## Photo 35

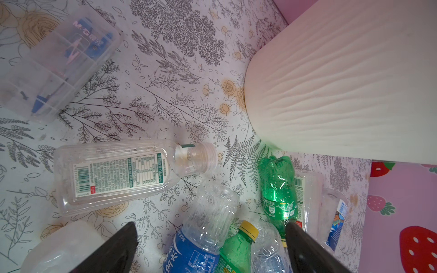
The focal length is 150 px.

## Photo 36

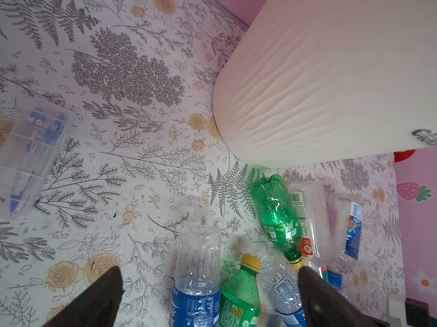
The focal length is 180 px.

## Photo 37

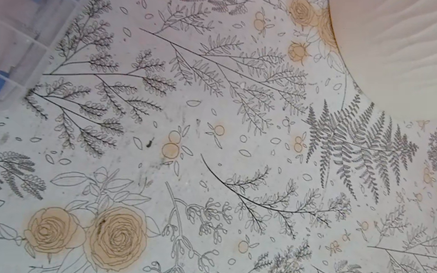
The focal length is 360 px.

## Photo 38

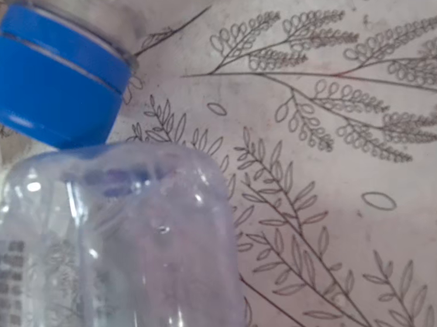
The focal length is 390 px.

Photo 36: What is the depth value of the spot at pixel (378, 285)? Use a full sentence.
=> As far as I can tell, the spot at pixel (378, 285) is 518 millimetres from the camera.
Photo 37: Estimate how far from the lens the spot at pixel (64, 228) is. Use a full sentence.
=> The depth at the spot at pixel (64, 228) is 246 millimetres.
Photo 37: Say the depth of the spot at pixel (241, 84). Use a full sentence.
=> In camera coordinates, the spot at pixel (241, 84) has a depth of 300 millimetres.
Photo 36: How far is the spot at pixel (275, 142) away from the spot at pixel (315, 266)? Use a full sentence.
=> The Euclidean distance from the spot at pixel (275, 142) to the spot at pixel (315, 266) measures 253 millimetres.
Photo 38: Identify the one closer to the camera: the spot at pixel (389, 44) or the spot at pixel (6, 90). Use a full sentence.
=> Depth-wise, of the spot at pixel (389, 44) and the spot at pixel (6, 90), the nearer is the spot at pixel (6, 90).
